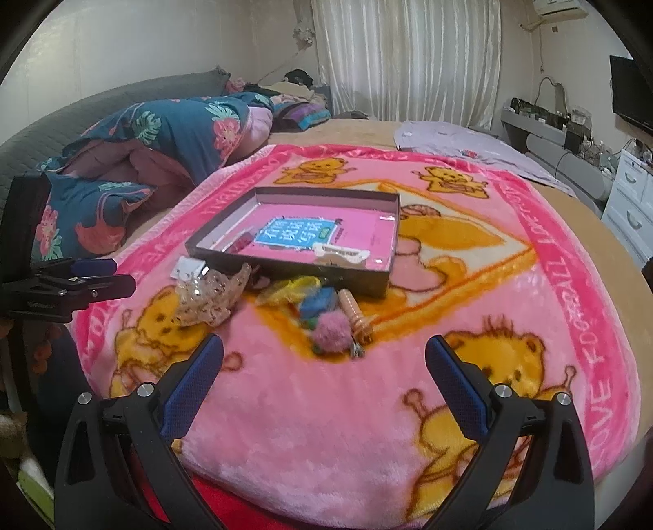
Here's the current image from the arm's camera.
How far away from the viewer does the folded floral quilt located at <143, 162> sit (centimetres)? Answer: ~55 centimetres
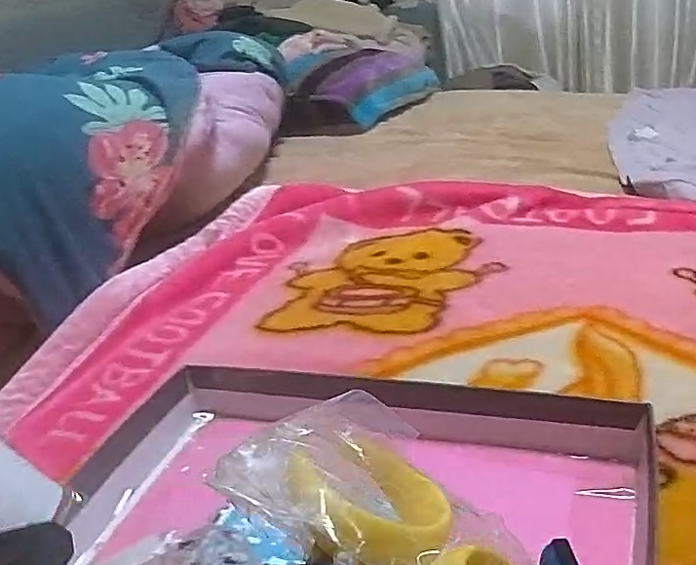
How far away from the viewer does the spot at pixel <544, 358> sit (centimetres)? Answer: ~40 centimetres
